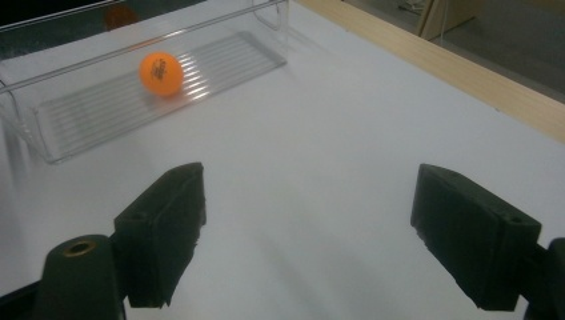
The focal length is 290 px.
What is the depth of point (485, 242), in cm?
6.8
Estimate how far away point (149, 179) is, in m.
0.231
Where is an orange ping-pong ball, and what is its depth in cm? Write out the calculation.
Location: (159, 66)
Edges: (139, 74), (183, 74)
Span in the image = 183 - 139 = 44 px
Actual span ≈ 4.0 cm
Distance from the camera = focal length * actual span / span in the image = 290 * 4.0 / 44 = 26.4 cm
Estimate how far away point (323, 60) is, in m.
0.336
